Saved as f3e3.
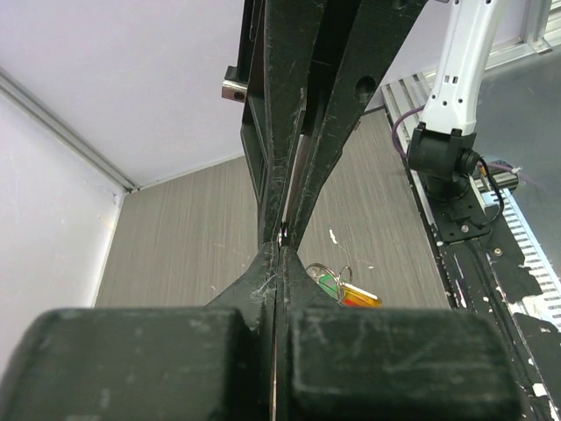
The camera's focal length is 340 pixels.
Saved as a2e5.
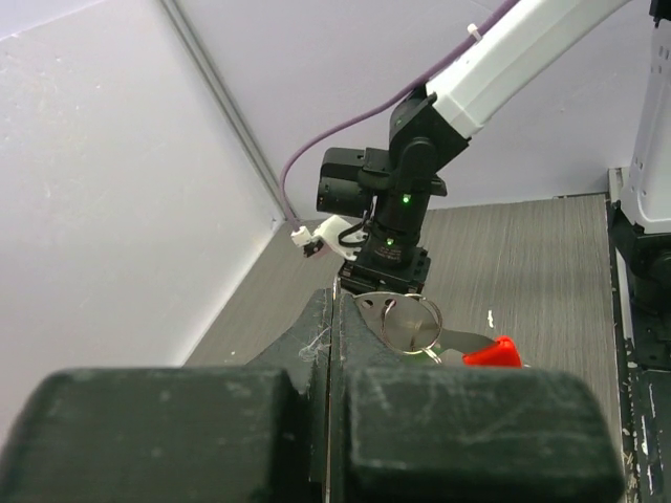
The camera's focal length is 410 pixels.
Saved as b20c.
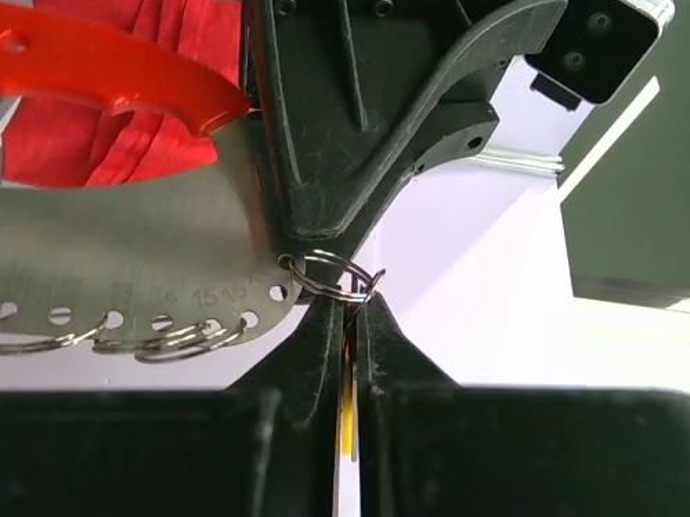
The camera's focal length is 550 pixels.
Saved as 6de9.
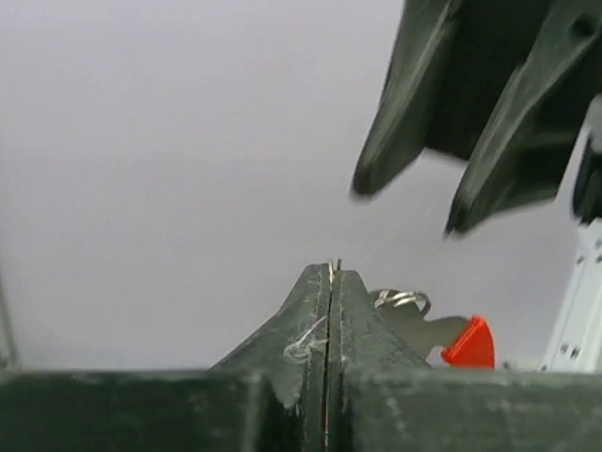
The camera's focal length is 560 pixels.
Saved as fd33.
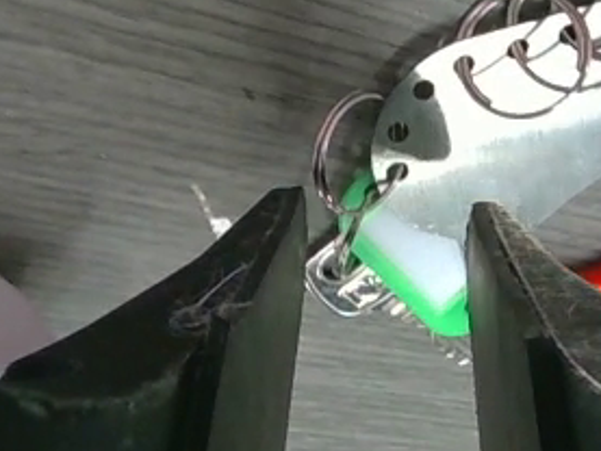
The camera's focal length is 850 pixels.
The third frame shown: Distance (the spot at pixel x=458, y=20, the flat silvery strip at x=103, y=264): 12.2 centimeters
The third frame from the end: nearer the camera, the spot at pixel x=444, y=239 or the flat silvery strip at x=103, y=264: the flat silvery strip at x=103, y=264
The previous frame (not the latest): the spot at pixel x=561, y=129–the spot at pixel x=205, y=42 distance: 61.7 centimeters
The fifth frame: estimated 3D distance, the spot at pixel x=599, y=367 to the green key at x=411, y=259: 9.6 centimeters
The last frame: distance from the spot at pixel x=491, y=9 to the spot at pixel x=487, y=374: 6.4 centimeters
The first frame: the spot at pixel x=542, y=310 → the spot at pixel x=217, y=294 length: 49.7 centimeters
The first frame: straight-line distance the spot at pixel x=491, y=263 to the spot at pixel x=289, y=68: 47.8 centimeters
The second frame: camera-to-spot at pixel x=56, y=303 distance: 63.3 centimeters
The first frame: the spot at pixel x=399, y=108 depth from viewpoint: 70.5 centimeters
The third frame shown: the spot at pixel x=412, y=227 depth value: 92.8 centimeters
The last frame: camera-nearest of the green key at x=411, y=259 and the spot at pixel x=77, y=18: the spot at pixel x=77, y=18
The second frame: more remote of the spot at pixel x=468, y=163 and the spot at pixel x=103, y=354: the spot at pixel x=468, y=163
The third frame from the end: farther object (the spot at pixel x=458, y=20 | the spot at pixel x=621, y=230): the spot at pixel x=621, y=230
